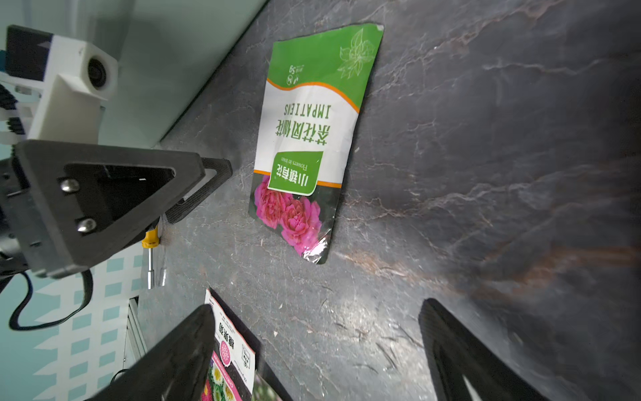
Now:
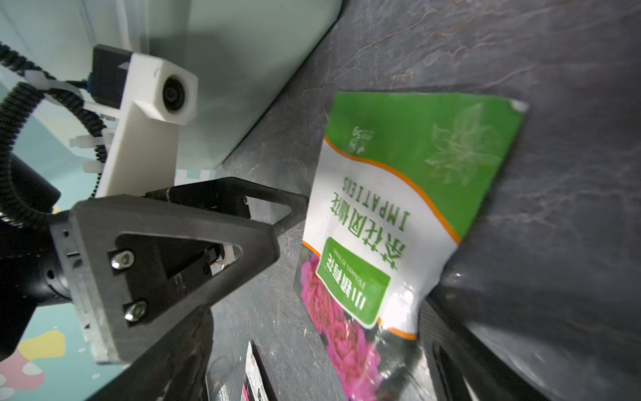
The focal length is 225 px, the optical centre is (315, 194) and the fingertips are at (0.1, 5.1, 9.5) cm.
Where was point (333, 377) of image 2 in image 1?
[287, 257]
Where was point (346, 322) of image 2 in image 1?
[295, 201]
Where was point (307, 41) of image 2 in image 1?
[250, 7]
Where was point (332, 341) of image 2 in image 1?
[285, 224]
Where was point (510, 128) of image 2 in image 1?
[377, 39]
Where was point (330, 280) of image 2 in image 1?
[280, 182]
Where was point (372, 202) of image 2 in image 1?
[306, 111]
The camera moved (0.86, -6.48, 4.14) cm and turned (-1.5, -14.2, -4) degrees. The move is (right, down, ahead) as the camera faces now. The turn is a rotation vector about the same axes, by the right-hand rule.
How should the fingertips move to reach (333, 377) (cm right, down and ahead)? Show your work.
In image 1: (287, 257)
Lens distortion: small
Corrected for the turn = (287, 257) rotated by (1.5, 14.2, 4) degrees = (339, 250)
Disparity in y = 250 - 377 = -127 px
Pixels from centre = 250 - 194 = 56 px
Depth = (focal length * move down - pixels from centre * move ahead) / disparity = (225 * (-6.48) - 56 * 4.14) / (-127) = (-1458 - 231.84) / (-127) = -1689.84 / (-127) = 13.3 cm
Right of the camera ≈ 1.1 cm
Down from the camera ≈ 10.1 cm
From the fingertips = (right, down, depth) - fingertips = (1.1, 10.1, 13.3) - (0.1, 5.1, 9.5) = (1.0, 5.0, 3.8) cm
Between the fingers? no
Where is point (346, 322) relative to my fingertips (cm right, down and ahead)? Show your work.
In image 1: (295, 201)
Lens distortion: small
Corrected for the turn = (295, 201) rotated by (1.5, 14.2, 4) degrees = (351, 196)
Disparity in y = 196 - 322 = -126 px
Pixels from centre = 196 - 194 = 2 px
Depth = (focal length * move down - pixels from centre * move ahead) / disparity = (225 * (-6.48) - 2 * 4.14) / (-126) = (-1458 - 8.28) / (-126) = -1466.28 / (-126) = 11.6 cm
Right of the camera ≈ 1.6 cm
Down from the camera ≈ 6.1 cm
From the fingertips = (right, down, depth) - fingertips = (1.6, 6.1, 11.6) - (0.1, 5.1, 9.5) = (1.5, 1.0, 2.1) cm
Between the fingers? no
